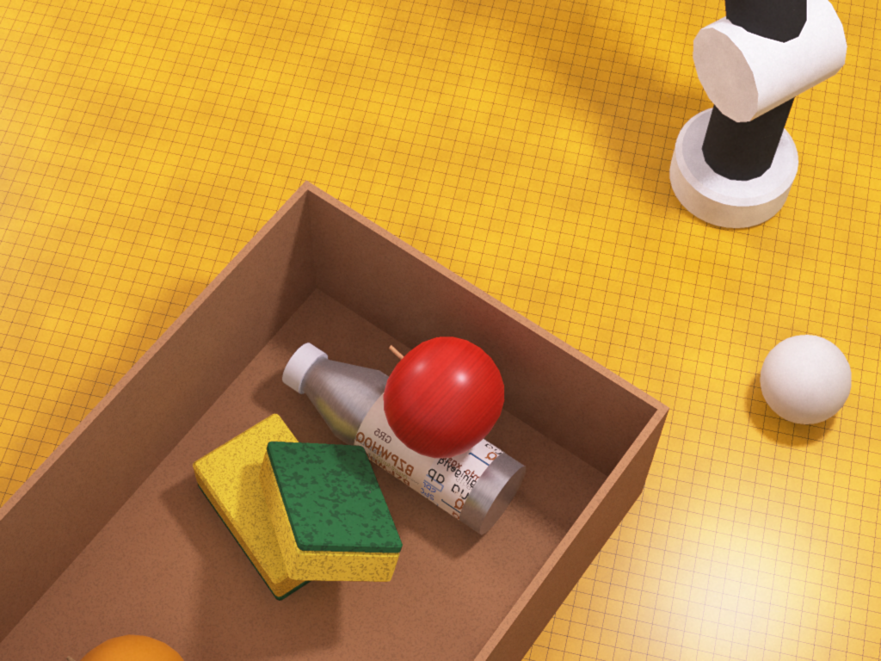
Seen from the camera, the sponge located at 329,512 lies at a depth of 91.0 centimetres.
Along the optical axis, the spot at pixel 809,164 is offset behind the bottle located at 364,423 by 15.8 centimetres.
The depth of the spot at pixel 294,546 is 88.8 centimetres.
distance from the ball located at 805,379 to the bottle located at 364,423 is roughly 27.4 centimetres
